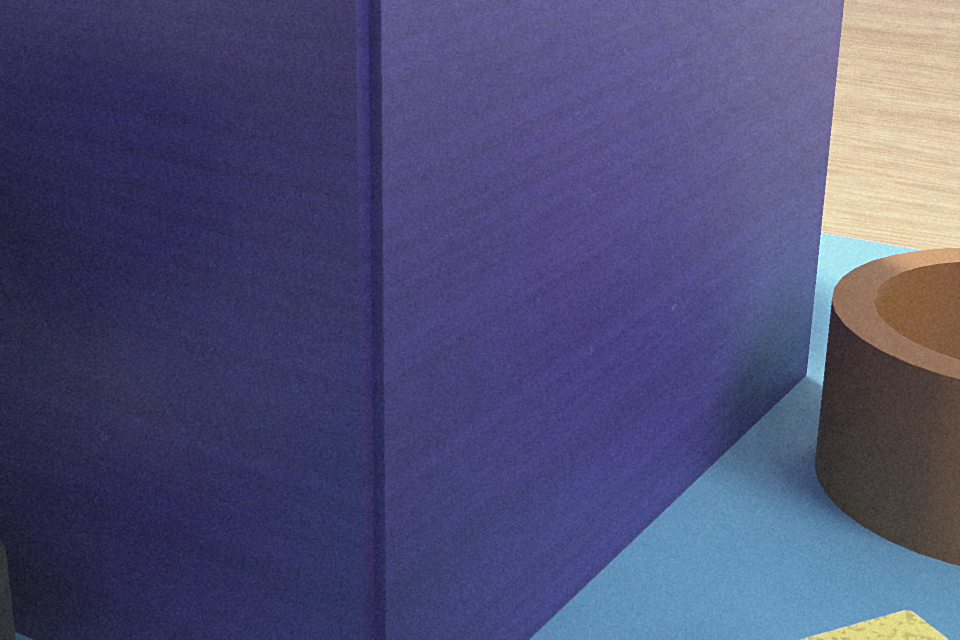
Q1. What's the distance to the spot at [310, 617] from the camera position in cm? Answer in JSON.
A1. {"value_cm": 31.6}

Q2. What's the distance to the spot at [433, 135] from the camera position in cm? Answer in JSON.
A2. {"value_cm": 28.7}

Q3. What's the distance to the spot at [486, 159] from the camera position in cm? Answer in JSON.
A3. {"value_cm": 30.5}

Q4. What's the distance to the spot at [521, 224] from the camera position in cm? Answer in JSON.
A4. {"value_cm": 32.2}

